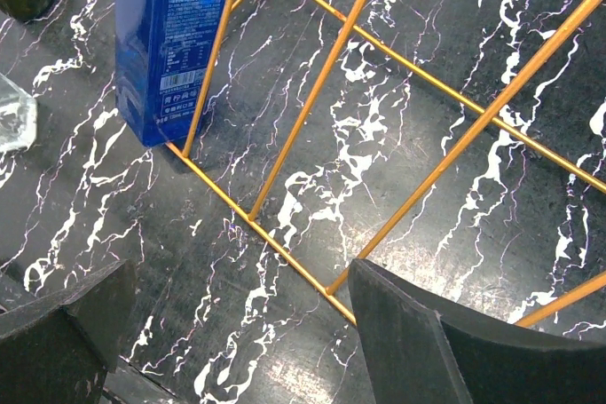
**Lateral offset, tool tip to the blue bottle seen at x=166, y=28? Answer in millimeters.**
It's 43 mm to the left.

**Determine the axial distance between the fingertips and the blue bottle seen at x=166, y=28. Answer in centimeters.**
17.4 cm from the fingertips.

